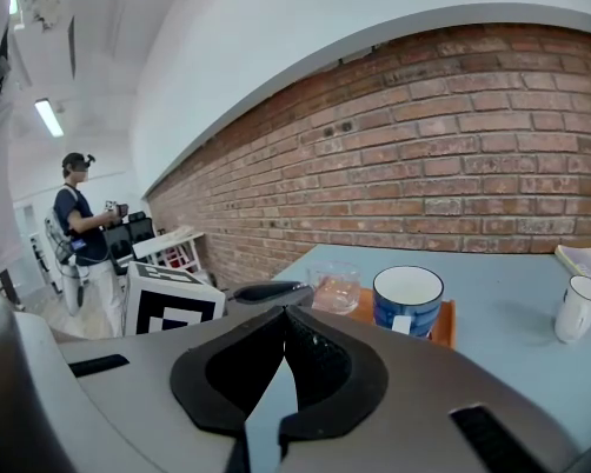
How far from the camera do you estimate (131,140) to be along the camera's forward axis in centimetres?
231.6

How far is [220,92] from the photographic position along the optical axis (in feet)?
2.06

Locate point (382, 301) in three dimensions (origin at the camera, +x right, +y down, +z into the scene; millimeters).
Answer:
(89, 68, 172)

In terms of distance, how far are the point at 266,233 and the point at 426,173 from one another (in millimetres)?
767

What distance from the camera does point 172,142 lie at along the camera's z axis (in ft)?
3.63

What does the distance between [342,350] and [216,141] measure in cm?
122.3

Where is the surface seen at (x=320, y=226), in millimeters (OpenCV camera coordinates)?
(105, -41, 734)

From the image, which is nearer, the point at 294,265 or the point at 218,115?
the point at 294,265

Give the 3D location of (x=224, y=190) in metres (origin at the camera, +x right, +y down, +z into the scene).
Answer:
(-0.463, -0.300, 1.079)

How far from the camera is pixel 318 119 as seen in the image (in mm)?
572

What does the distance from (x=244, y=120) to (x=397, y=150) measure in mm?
729

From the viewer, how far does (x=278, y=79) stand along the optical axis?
1.592 feet

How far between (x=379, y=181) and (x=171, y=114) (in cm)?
150.5

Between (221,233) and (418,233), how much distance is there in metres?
1.22

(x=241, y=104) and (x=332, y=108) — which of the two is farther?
(x=241, y=104)

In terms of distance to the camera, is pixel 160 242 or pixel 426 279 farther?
pixel 160 242

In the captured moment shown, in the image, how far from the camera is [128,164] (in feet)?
8.44

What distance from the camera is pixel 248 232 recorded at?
105.9cm

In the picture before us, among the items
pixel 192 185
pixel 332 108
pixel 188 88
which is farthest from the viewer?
pixel 192 185

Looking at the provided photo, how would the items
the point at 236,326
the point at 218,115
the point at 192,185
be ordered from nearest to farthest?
1. the point at 236,326
2. the point at 218,115
3. the point at 192,185

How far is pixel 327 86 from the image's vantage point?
50.1cm

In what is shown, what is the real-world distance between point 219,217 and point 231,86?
2.839ft

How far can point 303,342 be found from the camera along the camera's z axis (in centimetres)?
8.9
